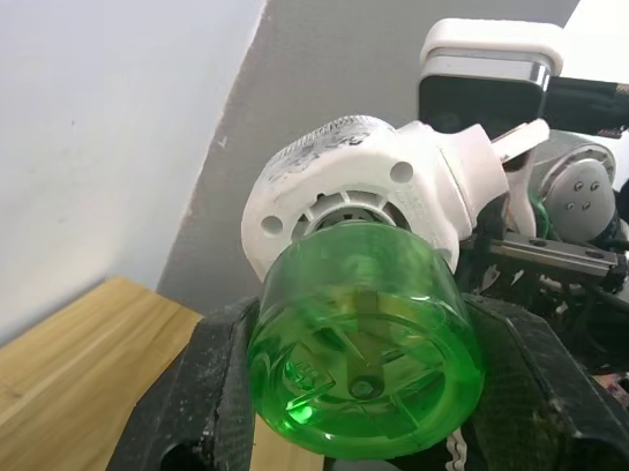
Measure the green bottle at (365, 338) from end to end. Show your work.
Real size ≈ 4.7 cm
Opposite edges: (365, 223), (365, 457)
Size in pixels = 457 - 223 = 234 px
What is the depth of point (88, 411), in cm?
35.8
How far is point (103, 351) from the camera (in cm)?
42.0
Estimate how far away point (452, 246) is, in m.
0.127
